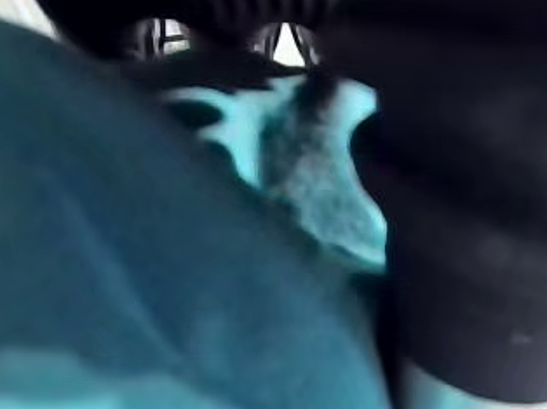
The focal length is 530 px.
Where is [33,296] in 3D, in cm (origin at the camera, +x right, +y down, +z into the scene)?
(-3.6, 1.4, 8.2)

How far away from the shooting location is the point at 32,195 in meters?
0.093

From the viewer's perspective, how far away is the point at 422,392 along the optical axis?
7.5cm

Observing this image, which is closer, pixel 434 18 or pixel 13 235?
pixel 434 18

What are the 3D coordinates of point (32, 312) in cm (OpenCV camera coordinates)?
(-3.6, 1.6, 7.9)

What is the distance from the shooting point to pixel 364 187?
0.073 m

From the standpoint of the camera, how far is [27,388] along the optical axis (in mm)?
70

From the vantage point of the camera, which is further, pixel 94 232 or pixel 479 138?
pixel 94 232

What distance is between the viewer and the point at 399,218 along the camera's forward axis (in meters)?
0.068

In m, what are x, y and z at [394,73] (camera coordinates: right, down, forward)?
(0.014, -0.015, 0.065)

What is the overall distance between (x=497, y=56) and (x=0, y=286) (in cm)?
7.8

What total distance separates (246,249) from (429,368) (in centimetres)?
3.3

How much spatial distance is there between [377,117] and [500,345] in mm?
36

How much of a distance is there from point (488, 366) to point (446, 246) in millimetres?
21

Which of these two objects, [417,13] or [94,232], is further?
[94,232]

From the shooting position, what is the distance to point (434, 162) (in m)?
0.064

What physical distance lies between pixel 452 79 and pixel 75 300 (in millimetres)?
59

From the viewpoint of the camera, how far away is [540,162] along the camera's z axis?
5.6 cm

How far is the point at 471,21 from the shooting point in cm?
5.7

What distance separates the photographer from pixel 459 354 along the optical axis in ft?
0.233
